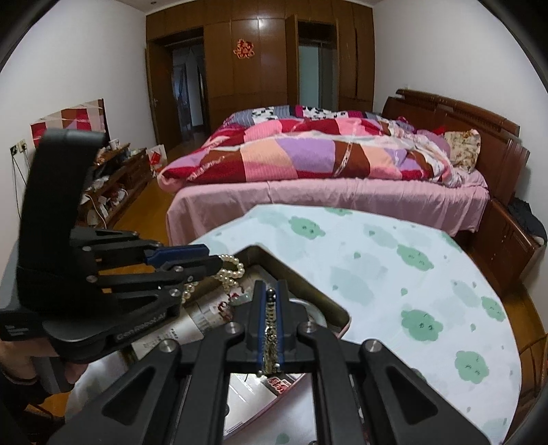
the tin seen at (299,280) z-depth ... 0.224 m
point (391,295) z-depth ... 0.234 m
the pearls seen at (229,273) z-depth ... 0.204 m
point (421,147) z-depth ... 1.006 m
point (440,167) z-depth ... 0.847 m
